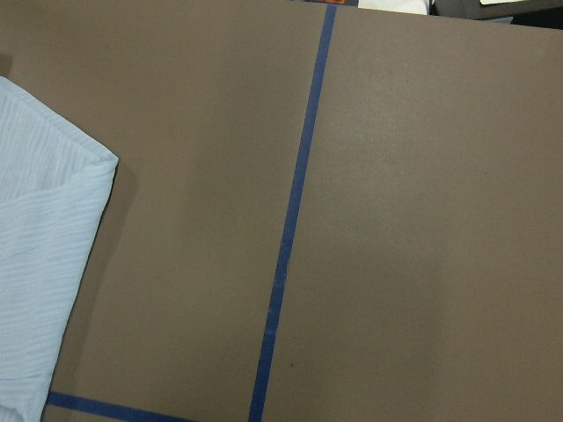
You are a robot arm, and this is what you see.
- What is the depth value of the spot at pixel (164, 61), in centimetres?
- Approx. 40.1 centimetres.
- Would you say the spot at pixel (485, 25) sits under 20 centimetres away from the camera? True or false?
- False.
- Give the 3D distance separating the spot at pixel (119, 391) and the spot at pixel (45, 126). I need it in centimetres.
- Approx. 25.2 centimetres.
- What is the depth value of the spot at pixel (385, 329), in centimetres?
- Approx. 32.2 centimetres.
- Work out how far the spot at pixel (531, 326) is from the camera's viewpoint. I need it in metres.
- Approx. 0.318 metres.
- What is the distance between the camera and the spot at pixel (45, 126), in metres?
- Approx. 0.386 metres.
